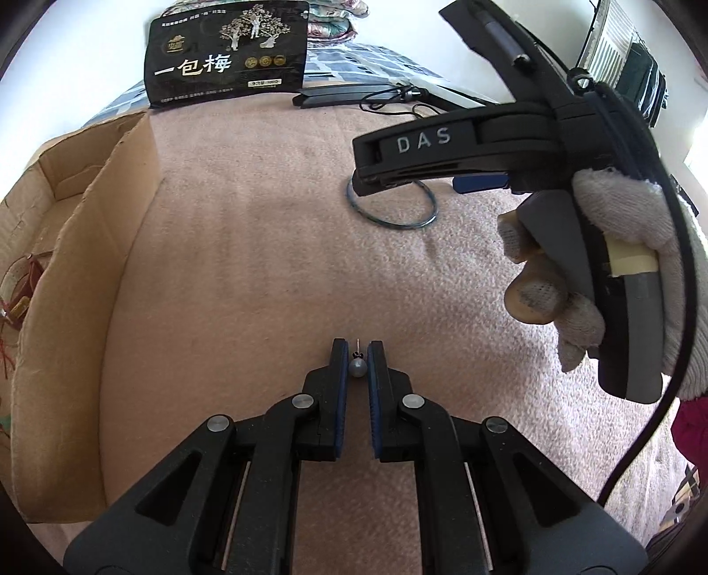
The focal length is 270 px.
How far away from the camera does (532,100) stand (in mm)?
70

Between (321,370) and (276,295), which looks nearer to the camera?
(321,370)

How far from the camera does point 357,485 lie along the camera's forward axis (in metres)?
0.09

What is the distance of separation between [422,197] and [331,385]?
166 mm

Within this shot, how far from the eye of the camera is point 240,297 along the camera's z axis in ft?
0.43

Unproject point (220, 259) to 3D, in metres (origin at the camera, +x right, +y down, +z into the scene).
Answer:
(-0.076, -0.011, 0.142)

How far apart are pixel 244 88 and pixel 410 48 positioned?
1401mm

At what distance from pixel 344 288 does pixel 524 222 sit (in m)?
0.10

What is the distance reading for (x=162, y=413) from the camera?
8.9 cm

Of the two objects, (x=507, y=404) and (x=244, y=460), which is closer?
(x=244, y=460)

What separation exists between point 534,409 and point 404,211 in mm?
156

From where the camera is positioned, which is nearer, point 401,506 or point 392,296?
point 401,506

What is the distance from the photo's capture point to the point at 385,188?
0.492ft

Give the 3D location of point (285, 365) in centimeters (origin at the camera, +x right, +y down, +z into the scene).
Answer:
(-3.1, 3.9, 11.5)

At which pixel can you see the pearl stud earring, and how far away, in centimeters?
(357,367), 11.6 centimeters

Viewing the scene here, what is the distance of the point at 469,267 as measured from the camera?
0.547 ft

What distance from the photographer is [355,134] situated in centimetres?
25.5

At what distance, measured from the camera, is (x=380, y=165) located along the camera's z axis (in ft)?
0.34
